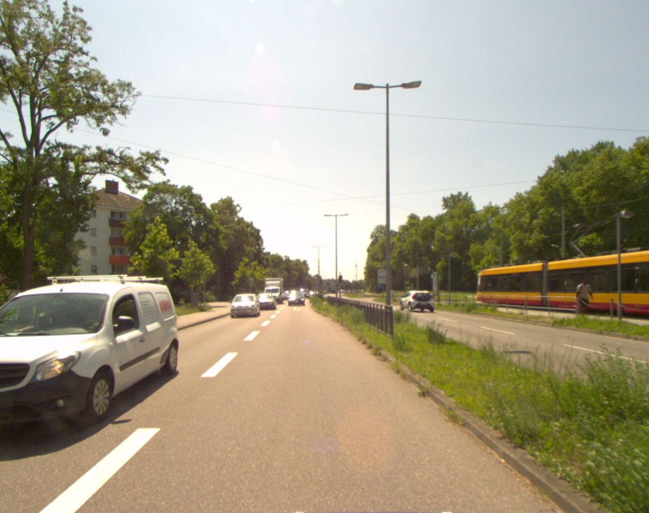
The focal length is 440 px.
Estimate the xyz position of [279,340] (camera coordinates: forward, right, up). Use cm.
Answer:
(1434, -157, -284)

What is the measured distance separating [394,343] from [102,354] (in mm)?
8041

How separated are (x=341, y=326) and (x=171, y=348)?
1140 centimetres

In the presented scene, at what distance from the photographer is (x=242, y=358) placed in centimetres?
1060

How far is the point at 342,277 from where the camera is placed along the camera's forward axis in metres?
44.5

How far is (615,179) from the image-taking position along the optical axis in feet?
230

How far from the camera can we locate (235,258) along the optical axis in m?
70.0

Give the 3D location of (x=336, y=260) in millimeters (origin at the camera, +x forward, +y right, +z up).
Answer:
(41740, 946, -475)

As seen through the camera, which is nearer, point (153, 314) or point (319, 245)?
point (153, 314)

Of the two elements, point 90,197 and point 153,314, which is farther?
point 90,197

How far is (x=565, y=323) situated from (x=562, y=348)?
254 inches

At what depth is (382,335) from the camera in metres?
13.0

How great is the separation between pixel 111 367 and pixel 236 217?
71.8 m

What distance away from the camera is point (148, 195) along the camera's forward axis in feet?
149

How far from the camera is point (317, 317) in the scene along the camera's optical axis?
25.1m

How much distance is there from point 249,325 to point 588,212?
223 feet

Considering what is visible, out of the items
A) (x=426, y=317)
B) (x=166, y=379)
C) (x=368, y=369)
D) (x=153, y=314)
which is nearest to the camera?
(x=153, y=314)

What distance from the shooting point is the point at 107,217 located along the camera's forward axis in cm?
6259

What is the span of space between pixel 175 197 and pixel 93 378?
148 ft

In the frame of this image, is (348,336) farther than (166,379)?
Yes

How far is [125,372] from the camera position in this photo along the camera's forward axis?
19.3ft

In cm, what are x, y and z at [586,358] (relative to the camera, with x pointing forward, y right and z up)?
(1078, 629, -251)

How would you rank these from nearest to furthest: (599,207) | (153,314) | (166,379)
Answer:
(153,314), (166,379), (599,207)
